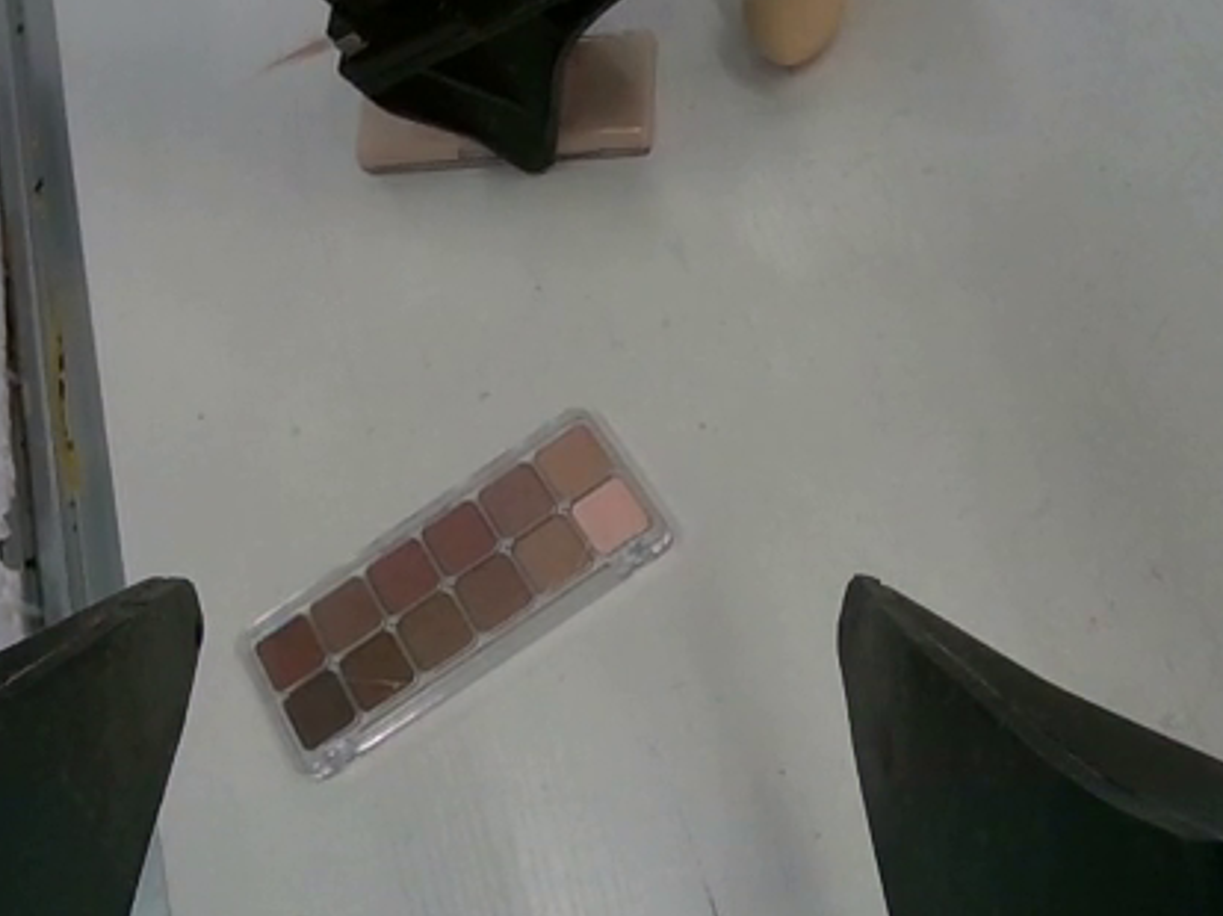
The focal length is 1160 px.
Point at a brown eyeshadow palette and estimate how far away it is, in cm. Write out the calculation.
Pixel: (488, 568)
Edge pixels: (276, 711), (633, 470)
Size in pixels = sqrt((633 - 276)**2 + (711 - 470)**2) = 431 px
True size ~ 13.2 cm
Depth = focal length * true size / size in pixels = 1160 * 13.2 / 431 = 35.5 cm
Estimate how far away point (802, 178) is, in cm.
37.7
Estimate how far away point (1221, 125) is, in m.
0.35
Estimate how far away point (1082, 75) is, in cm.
36.6
